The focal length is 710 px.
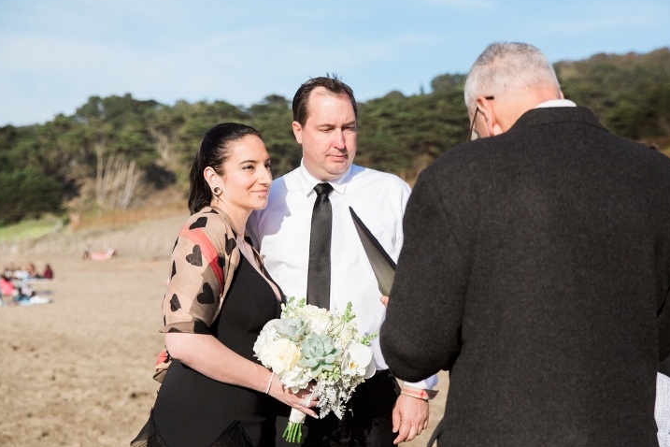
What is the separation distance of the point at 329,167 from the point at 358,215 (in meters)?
0.30

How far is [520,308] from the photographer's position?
6.36ft

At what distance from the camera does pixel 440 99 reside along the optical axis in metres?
67.2

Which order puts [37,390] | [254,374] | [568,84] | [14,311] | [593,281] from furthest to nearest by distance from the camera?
[568,84]
[14,311]
[37,390]
[254,374]
[593,281]

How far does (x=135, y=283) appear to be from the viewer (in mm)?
27515

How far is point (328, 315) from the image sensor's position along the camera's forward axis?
10.1 ft

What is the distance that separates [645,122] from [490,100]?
56.9m

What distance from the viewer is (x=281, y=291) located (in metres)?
3.53

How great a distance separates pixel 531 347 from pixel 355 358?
1.24m

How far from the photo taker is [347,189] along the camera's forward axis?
3942 millimetres

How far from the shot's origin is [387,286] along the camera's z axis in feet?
9.69

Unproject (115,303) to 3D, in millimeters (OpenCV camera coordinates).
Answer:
(-6278, 2284, 20538)

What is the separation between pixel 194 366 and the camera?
9.78 feet

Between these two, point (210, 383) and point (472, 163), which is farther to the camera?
point (210, 383)

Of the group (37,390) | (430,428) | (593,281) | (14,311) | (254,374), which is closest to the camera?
(593,281)

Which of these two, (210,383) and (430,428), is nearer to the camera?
(210,383)

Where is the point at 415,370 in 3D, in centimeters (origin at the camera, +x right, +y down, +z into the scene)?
(24, 44, 212)

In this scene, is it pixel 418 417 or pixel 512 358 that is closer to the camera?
pixel 512 358

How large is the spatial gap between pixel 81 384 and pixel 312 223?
25.8ft

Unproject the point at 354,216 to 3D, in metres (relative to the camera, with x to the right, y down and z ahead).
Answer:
(0.09, -0.03, 3.41)

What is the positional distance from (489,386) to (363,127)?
72588 mm

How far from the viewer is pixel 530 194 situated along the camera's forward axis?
1.93m

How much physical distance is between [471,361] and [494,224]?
1.31ft
